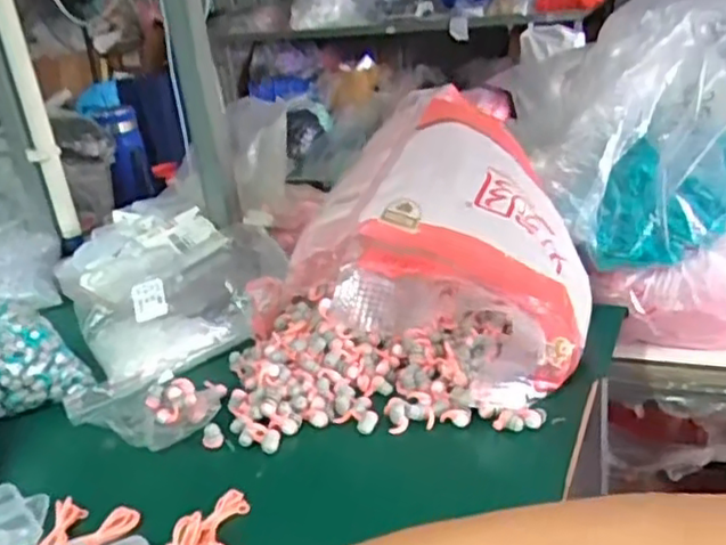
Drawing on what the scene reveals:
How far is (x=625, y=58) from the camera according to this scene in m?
0.894

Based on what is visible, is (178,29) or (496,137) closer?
(496,137)

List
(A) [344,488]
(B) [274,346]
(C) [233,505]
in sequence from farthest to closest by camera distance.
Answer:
(B) [274,346], (A) [344,488], (C) [233,505]

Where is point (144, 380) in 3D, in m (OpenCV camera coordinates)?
(-0.201, 0.099, 0.693)

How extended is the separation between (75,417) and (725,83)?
2.447 feet

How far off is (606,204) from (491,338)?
0.723 ft

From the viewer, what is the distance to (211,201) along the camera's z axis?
3.071 ft

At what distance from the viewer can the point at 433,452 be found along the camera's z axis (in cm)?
58.9

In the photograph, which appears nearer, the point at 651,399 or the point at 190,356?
the point at 190,356

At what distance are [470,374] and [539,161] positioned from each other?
0.938ft

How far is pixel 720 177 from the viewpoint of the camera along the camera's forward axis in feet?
2.587

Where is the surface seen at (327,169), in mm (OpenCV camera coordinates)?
(-57, -166, 1205)

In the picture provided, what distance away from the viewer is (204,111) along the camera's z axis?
0.884 meters

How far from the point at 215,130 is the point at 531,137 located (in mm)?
490

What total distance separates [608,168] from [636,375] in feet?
0.752

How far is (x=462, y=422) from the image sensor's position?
59.8 cm

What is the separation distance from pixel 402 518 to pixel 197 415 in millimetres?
190

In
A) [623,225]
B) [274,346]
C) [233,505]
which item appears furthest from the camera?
[623,225]

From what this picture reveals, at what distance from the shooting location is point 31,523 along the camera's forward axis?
1.749 feet

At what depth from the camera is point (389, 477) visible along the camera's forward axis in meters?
0.588

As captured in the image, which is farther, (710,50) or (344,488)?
(710,50)

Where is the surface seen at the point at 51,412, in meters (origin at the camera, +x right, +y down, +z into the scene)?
(-0.295, 0.132, 0.718)

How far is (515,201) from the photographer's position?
67.3 centimetres
